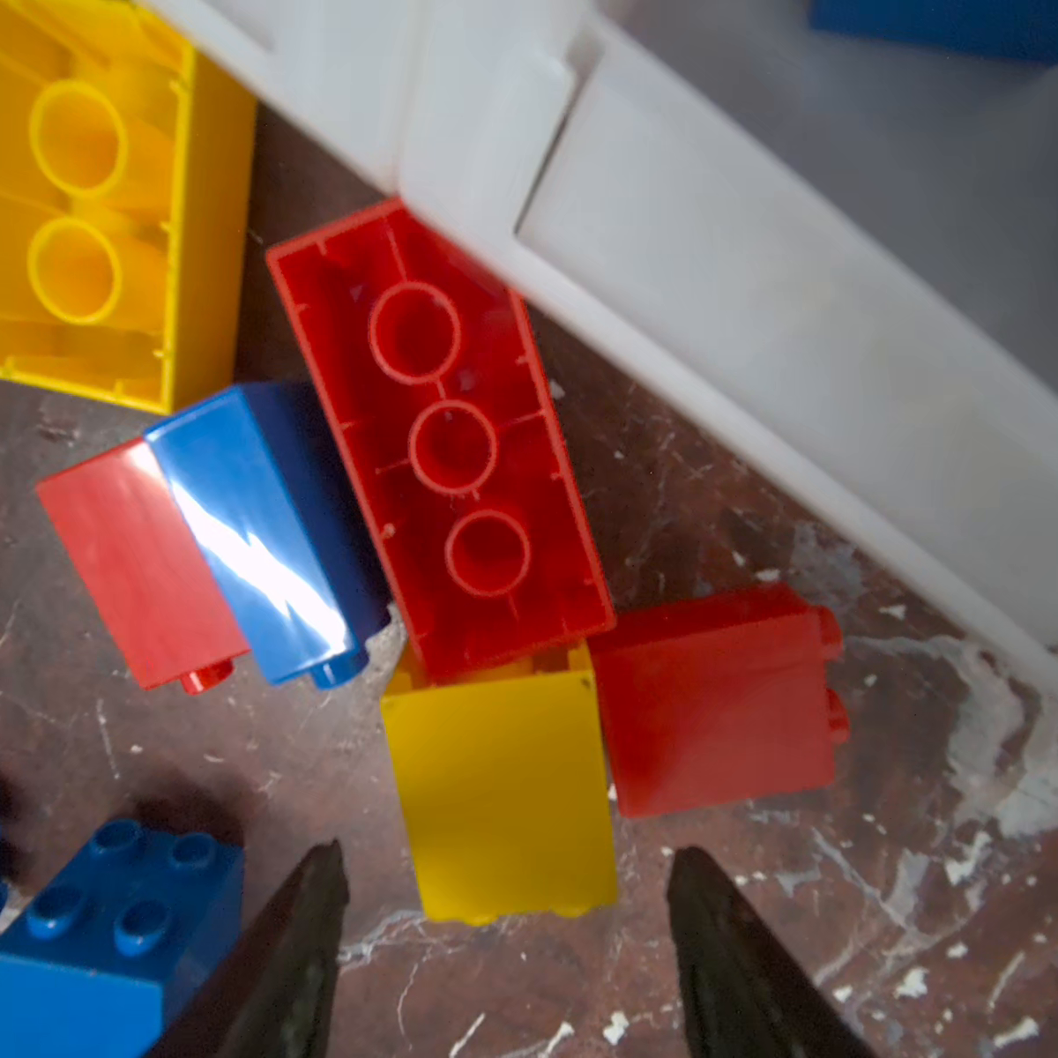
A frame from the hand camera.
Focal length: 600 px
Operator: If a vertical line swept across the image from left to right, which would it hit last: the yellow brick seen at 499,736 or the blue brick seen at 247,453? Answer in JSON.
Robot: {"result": "the yellow brick"}
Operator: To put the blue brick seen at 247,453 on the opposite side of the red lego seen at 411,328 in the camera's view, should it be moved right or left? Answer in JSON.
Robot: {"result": "right"}
